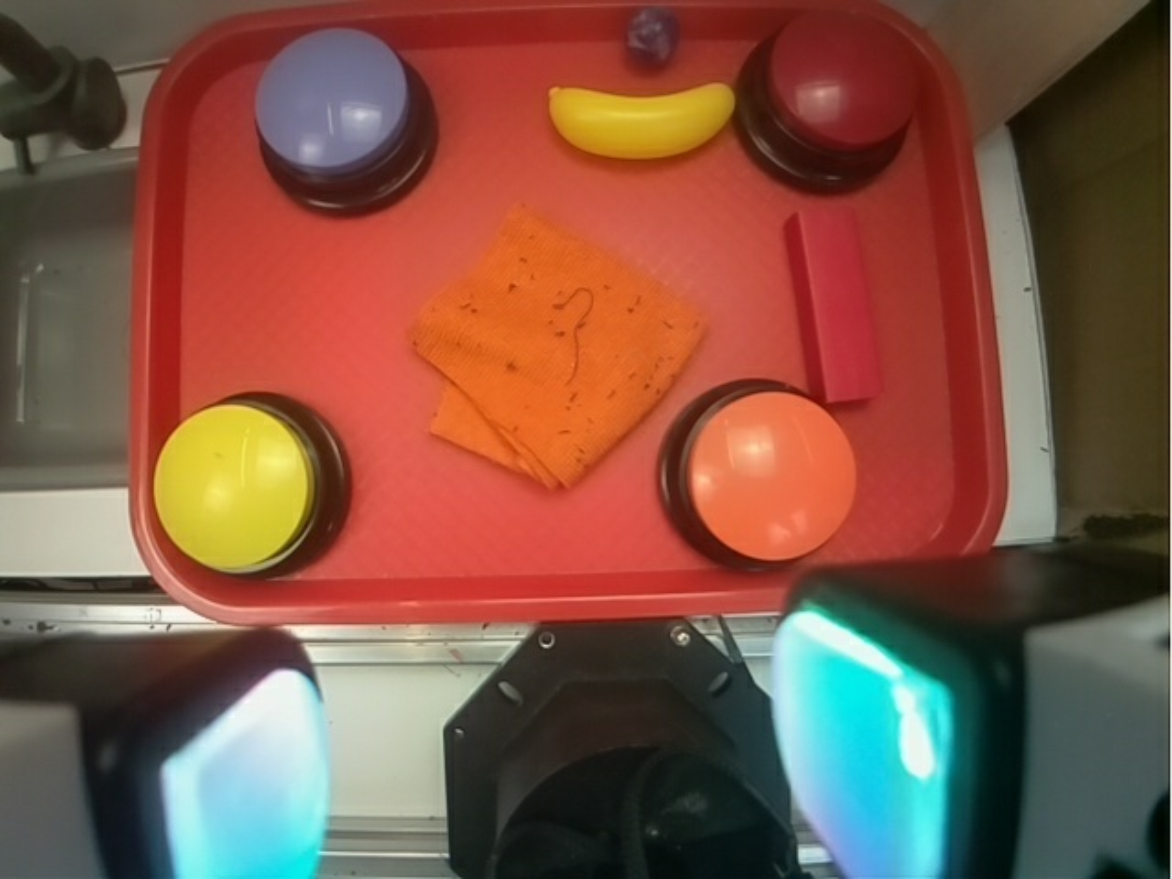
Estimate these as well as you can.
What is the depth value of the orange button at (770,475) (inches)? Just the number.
10.2
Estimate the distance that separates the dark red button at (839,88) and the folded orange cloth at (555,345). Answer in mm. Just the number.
179
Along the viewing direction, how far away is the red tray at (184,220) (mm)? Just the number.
308
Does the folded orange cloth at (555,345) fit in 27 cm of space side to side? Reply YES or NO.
YES
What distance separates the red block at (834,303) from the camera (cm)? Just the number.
28.4
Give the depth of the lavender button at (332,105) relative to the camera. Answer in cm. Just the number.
28.1
